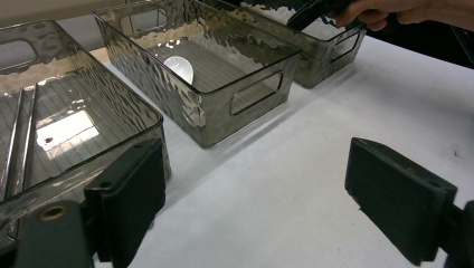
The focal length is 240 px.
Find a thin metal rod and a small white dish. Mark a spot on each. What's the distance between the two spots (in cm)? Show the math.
Thin metal rod: pixel (3, 180), depth ≈ 22.6 cm
Small white dish: pixel (177, 63), depth ≈ 35.0 cm
Gap in the image plane ≈ 19.7 cm
Depth gap = 35.0 − 22.6 = 12.4 cm
Straight-line distance = √(gap in the image plane² + depth gap²) = √(19.7² + 12.4²) = 23.3 cm
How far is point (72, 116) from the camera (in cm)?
29.1
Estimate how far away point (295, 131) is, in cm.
30.1
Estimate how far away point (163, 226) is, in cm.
20.7
